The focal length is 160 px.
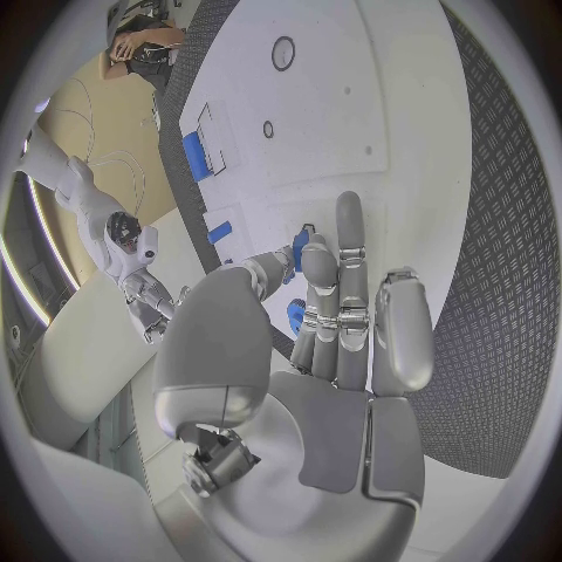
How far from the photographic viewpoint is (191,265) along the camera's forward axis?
5.208 ft

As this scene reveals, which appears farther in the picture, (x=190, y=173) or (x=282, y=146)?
(x=190, y=173)

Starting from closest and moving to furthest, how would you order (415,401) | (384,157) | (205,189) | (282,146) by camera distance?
1. (384,157)
2. (282,146)
3. (415,401)
4. (205,189)

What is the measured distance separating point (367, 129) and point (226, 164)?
141mm

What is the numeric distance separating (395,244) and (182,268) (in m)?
1.872

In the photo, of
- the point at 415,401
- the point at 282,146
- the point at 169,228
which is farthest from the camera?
the point at 169,228

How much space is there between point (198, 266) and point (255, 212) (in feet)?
5.755

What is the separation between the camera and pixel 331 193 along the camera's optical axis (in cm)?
10.3

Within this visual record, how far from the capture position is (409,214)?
7.3 cm

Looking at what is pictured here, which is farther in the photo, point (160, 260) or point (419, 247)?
point (160, 260)

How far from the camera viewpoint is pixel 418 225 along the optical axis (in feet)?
0.234

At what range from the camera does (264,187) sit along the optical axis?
0.147 m

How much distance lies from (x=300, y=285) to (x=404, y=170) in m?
0.147

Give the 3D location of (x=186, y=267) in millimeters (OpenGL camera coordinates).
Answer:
(-1078, 151, -1576)

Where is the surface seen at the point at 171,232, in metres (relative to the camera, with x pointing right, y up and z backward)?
(-1.137, 0.423, -1.349)

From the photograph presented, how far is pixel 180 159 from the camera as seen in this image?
294 millimetres

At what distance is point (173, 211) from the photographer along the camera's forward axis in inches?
51.78

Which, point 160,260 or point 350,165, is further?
point 160,260

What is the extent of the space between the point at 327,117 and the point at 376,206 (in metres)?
0.053

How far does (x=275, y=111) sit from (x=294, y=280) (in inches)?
5.78

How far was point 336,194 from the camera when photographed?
101mm

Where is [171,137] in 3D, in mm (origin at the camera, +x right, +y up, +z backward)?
(-285, 299, -279)

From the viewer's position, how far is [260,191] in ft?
0.504
